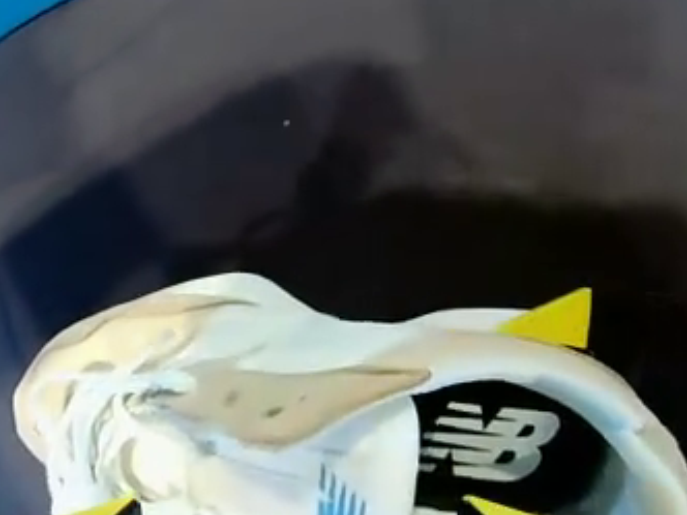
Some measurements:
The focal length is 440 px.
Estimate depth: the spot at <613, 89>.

17.8 cm.

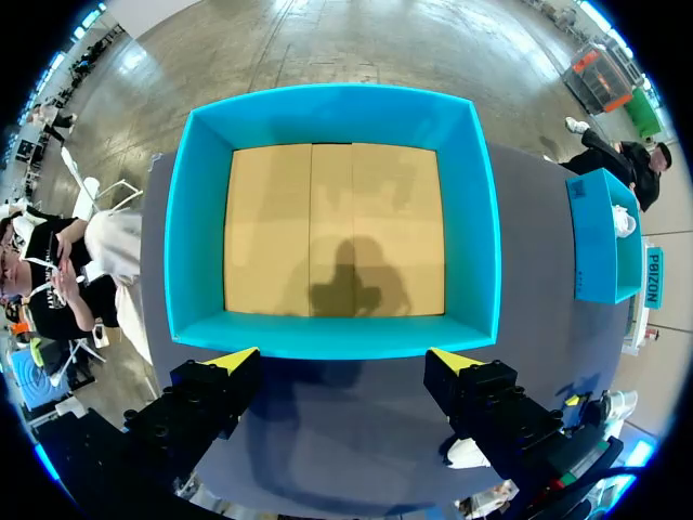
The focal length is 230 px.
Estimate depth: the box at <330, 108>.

25.1 cm.

